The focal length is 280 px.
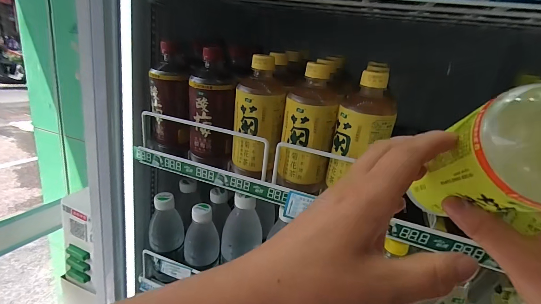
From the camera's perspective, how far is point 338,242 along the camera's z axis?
0.142 meters

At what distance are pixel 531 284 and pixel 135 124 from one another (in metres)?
0.476

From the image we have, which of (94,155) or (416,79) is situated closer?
(94,155)

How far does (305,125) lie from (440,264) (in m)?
0.233

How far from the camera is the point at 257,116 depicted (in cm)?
36.9

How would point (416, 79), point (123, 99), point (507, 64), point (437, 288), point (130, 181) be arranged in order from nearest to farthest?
point (437, 288)
point (123, 99)
point (130, 181)
point (507, 64)
point (416, 79)

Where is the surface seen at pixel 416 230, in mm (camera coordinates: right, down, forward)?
(172, 92, 332)

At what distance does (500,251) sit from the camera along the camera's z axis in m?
0.172

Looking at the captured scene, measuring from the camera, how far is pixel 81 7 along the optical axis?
0.372m

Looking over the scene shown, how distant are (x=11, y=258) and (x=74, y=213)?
172.5cm

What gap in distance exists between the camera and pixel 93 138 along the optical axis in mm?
421

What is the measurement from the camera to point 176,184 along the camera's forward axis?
53.4 centimetres

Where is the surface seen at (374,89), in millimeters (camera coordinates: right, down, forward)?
(122, -73, 333)

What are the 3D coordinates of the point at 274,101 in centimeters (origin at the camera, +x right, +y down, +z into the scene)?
(0.6, -6.6, 37.2)

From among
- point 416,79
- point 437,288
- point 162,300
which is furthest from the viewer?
point 416,79

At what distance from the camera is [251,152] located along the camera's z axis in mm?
390

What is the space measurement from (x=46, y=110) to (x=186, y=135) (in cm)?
111.4

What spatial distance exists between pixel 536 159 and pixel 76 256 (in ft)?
2.992

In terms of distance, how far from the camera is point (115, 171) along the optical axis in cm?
44.1

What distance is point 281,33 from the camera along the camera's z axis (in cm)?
85.3

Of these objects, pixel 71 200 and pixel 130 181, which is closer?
pixel 130 181

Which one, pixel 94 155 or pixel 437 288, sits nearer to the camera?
pixel 437 288

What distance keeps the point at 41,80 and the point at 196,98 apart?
3.683 ft
